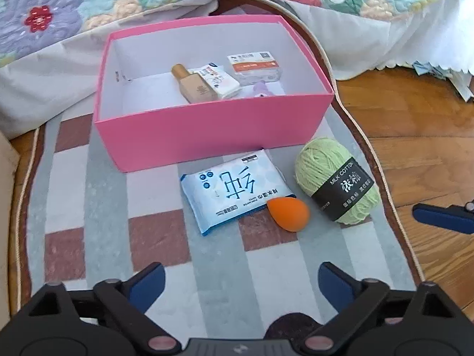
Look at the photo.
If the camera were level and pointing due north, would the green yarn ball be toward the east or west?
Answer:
east
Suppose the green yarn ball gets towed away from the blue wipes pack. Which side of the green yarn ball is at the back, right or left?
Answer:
left
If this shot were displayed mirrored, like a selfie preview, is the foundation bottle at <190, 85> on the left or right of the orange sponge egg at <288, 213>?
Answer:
right
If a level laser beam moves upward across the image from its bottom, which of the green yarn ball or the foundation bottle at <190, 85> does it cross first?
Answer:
the green yarn ball
